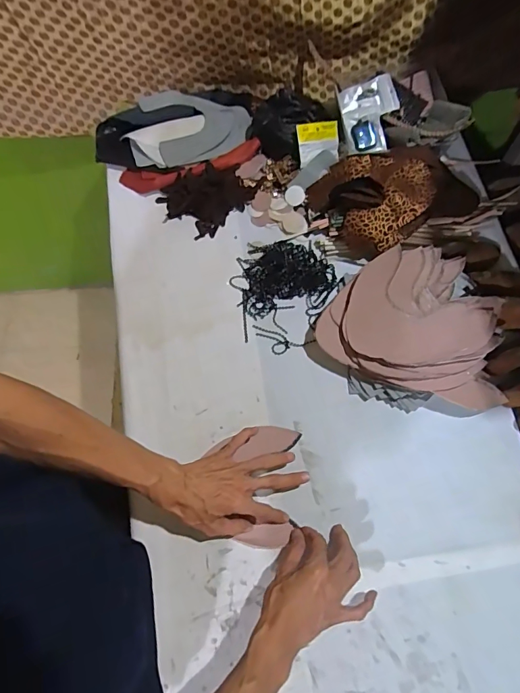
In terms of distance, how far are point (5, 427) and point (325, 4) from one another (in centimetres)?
81.1

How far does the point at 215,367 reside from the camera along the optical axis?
657mm

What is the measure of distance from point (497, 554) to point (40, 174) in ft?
4.159

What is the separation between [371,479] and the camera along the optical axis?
60.7 centimetres

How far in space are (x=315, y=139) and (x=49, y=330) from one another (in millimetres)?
1163

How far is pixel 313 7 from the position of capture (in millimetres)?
711

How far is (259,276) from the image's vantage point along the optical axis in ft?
2.305

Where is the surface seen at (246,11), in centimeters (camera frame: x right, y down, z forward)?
(-2.2, -57.2, 71.2)

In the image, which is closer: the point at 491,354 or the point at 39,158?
the point at 491,354

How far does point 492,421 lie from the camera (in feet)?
2.066

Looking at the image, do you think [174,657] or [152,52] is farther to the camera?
[152,52]

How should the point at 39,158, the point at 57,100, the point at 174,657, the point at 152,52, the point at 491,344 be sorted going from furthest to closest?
the point at 39,158
the point at 57,100
the point at 152,52
the point at 491,344
the point at 174,657

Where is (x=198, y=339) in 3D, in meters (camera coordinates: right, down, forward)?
(-0.097, -0.011, 0.665)

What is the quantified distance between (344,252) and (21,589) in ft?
2.050

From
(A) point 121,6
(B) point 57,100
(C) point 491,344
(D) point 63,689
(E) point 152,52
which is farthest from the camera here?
(B) point 57,100

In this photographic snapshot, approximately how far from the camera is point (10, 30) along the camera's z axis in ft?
2.387

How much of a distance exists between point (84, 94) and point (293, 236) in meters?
0.543

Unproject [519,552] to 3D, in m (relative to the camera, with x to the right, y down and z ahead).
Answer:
(0.351, 0.278, 0.564)

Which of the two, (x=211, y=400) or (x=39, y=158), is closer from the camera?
(x=211, y=400)

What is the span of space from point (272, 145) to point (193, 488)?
60.7 cm

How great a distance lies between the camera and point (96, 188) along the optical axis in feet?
3.774

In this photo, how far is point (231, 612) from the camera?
54.7 cm

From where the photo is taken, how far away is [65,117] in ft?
2.935
